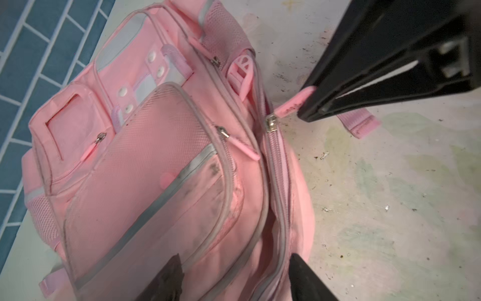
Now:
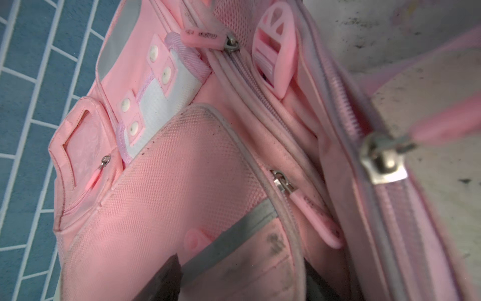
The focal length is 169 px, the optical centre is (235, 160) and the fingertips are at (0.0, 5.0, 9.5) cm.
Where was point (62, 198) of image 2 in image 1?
[48, 170]
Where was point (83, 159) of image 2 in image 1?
[70, 137]
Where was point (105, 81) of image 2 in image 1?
[102, 72]
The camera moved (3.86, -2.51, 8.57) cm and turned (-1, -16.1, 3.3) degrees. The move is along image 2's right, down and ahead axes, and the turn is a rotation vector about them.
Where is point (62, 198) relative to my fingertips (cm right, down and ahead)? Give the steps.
Same point in image 1: (48, 170)
Lens distortion: small
Corrected for the turn = (48, 170) rotated by (1, 16.1, -3.3) degrees = (131, 173)
Shift in x = 131 - 62 = 69 px
Pixels from centre = 131 - 235 = -104 px
Depth = (focal length * move right - pixels from centre * move ahead) / shift = (169 * 3.86 - (-104) * 8.57) / 69 = (652.34 - (-891.28)) / 69 = 1543.62 / 69 = 22.4 cm
Right of the camera: about -23.1 cm
Down from the camera: about 4.7 cm
From the fingertips = (right, down, depth) - fingertips = (-23.1, 4.7, 22.4) - (0.0, 5.0, 9.5) = (-23.1, -0.3, 12.9) cm
Between the fingers? no
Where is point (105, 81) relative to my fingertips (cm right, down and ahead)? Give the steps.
Same point in image 1: (102, 72)
Lens distortion: small
Corrected for the turn = (102, 72) rotated by (1, 16.1, -3.3) degrees = (162, 88)
Shift in x = 162 - 105 = 57 px
Pixels from centre = 162 - 235 = -73 px
Depth = (focal length * move right - pixels from centre * move ahead) / shift = (169 * 3.86 - (-73) * 8.57) / 57 = (652.34 - (-625.61)) / 57 = 1277.95 / 57 = 22.4 cm
Right of the camera: about -17.2 cm
Down from the camera: about -9.9 cm
From the fingertips = (right, down, depth) - fingertips = (-17.2, -9.9, 22.4) - (0.0, 5.0, 9.5) = (-17.2, -14.9, 12.9) cm
Between the fingers? no
